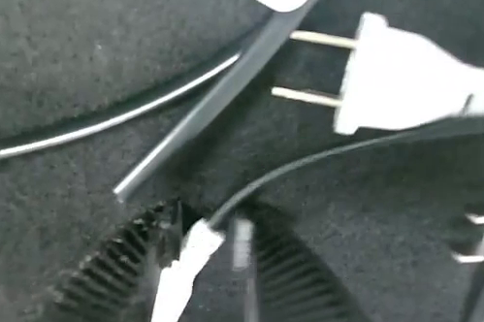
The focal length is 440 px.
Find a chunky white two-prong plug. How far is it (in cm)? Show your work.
Pixel: (403, 77)
Opposite edges: (386, 129), (427, 38)
Apparent size = sqrt((427 - 386)**2 + (129 - 38)**2) = 100 px
Physical size ~ 2.1 cm
Distance from the camera = focal length * physical size / apparent size = 440 * 2.1 / 100 = 9.2 cm
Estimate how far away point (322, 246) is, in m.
0.118
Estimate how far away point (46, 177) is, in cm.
10.7
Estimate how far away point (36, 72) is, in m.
0.093
